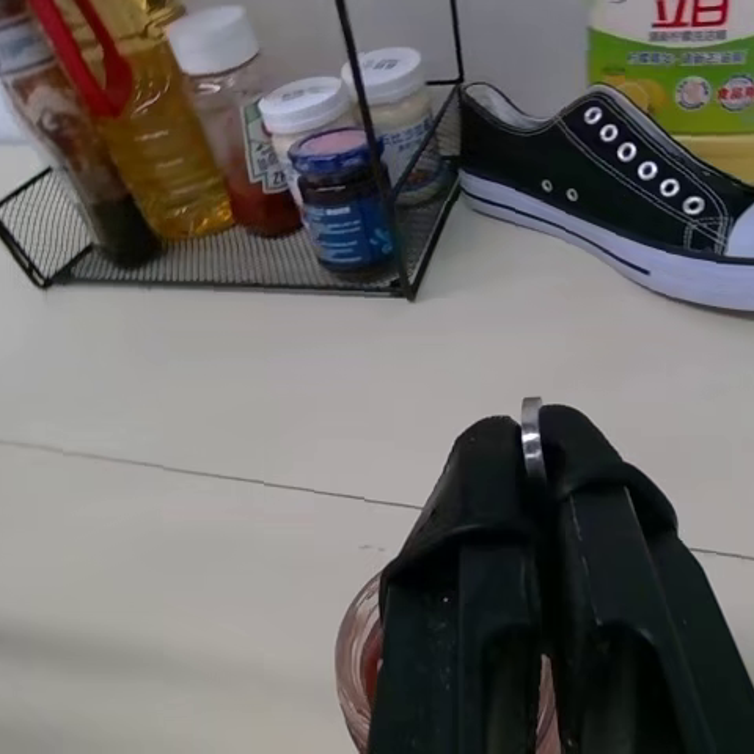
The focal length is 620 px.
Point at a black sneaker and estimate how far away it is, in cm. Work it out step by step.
Location: (592, 176)
Edges: (622, 274), (679, 146)
Size in the image = sqrt((679 - 622)^2 + (274 - 146)^2) = 140 px
Actual size: about 7.8 cm
Distance = focal length * actual size / size in the image = 620 * 7.8 / 140 = 34.5 cm
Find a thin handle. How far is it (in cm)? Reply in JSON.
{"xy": [107, 101], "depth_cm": 39.9}
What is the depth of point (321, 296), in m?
0.41
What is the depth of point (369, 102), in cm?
39.9
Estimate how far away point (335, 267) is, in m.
0.40
